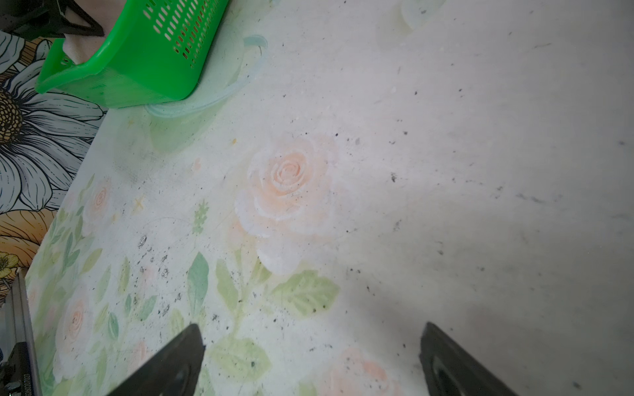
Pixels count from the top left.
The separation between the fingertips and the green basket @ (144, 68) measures 32.0 cm.
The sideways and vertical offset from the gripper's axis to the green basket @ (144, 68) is 18.7 cm left and 10.9 cm up.
